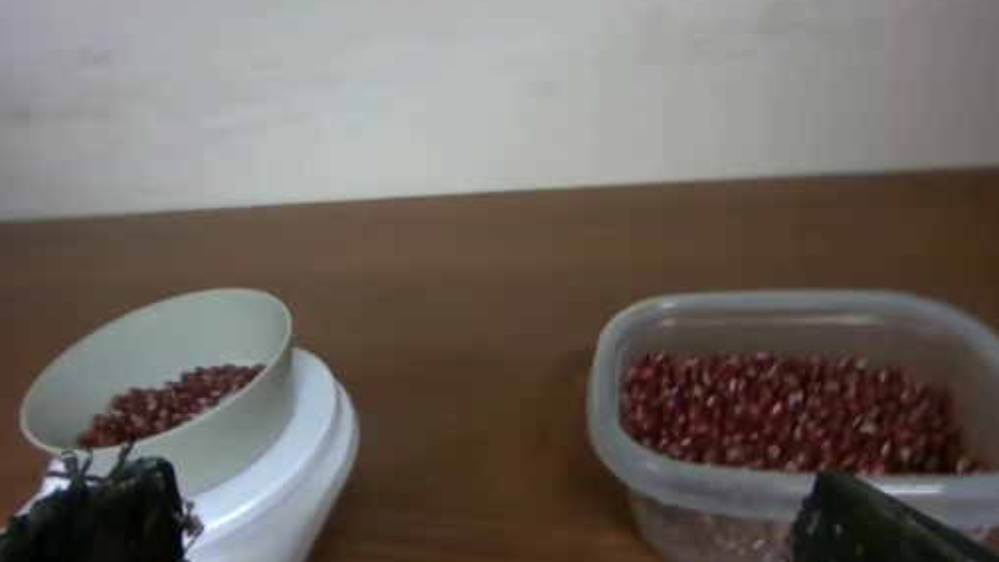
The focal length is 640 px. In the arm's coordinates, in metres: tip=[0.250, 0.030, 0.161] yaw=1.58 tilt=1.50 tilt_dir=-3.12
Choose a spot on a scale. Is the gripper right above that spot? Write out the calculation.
Scale: pixel (264, 509)
Spot straight below the gripper: below the picture
Error right in the picture ≈ -0.127 m
Error up in the picture ≈ 0.128 m
Picture right, in the arm's axes = (cos(yaw), sin(yaw)) = (cos(1.58), sin(1.58)) = (-0.009, 1.000)
Picture up, in the arm's axes = (-sin(yaw), cos(yaw)) = (-1.000, -0.009)
Move = error right · picture right + error up · picture up = -0.127 · (-0.009, 1.000) + 0.128 · (-1.000, -0.009) = (-0.127, -0.128) m
Goal = tip + move = (0.250, 0.030) + (-0.127, -0.128) = (0.123, -0.098) m
Length of the move = √((-0.127)² + (-0.128)²) = 0.180 m
Lined up (within 0.02 m)? 0.180 ≥ 0.02, so no
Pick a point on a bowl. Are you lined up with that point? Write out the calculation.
Bowl: pixel (224, 325)
Spot straight below the gripper: below the picture
Error right in the picture ≈ -0.170 m
Error up in the picture ≈ 0.226 m
Picture right, in the arm's axes = (cos(yaw), sin(yaw)) = (cos(1.58), sin(1.58)) = (-0.009, 1.000)
Picture up, in the arm's axes = (-sin(yaw), cos(yaw)) = (-1.000, -0.009)
Move = error right · picture right + error up · picture up = -0.170 · (-0.009, 1.000) + 0.226 · (-1.000, -0.009) = (-0.224, -0.172) m
Goal = tip + move = (0.250, 0.030) + (-0.224, -0.172) = (0.026, -0.142) m
Length of the move = √((-0.224)² + (-0.172)²) = 0.282 m
Lined up (within 0.02 m)? 0.282 ≥ 0.02, so no
